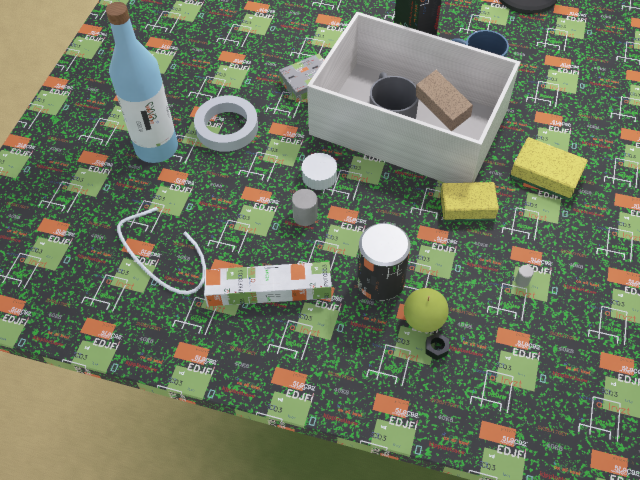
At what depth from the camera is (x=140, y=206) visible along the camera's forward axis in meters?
1.28

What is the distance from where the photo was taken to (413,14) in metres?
1.34

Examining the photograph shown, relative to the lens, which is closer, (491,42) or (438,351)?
(438,351)

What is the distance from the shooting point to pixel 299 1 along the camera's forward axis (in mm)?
1557

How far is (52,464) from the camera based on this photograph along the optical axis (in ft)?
5.86

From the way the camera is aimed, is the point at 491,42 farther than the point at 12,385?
No

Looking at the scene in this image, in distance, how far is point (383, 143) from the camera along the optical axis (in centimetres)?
128.9

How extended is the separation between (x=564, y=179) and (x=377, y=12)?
53.7 cm

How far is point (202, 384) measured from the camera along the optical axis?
1101mm

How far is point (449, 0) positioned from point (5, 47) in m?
1.67

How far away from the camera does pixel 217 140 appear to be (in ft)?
4.34

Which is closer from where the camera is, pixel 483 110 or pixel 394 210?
pixel 394 210

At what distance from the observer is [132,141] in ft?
4.29

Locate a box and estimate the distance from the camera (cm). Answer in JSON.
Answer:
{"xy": [267, 284], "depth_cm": 115.1}

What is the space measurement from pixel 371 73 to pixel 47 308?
0.71m

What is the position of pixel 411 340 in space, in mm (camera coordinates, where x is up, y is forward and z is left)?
(-149, 1136, -135)

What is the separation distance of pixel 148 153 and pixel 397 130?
0.42 metres

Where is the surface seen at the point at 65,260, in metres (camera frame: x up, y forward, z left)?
(-0.033, 1.221, 0.405)
